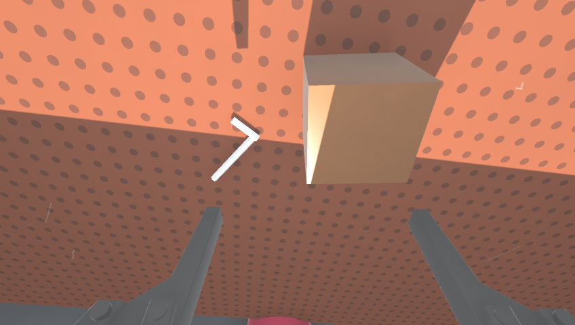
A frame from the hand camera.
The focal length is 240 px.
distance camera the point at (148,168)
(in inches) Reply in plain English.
The point at (148,168) has a depth from the camera of 6.6 in.

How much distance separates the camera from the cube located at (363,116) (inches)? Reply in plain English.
In camera coordinates, the cube located at (363,116) has a depth of 3.6 in.

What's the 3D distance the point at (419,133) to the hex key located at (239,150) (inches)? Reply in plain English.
Measured in 3D, the distance from the point at (419,133) to the hex key located at (239,150) is 4.0 in.

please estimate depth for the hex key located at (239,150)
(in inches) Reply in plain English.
The camera is separated from the hex key located at (239,150) by 6.0 in.

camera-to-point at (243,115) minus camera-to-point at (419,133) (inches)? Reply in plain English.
The point at (243,115) sits deeper in the scene than the point at (419,133), by 1.8 in.

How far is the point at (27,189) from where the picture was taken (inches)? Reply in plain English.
The point at (27,189) lies at roughly 7.1 in from the camera.

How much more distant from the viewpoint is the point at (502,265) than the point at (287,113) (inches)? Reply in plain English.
Compared with the point at (287,113), the point at (502,265) is farther from the lens by 3.6 in.

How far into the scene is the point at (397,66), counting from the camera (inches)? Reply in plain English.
Seen from the camera, the point at (397,66) lies at a depth of 3.9 in.

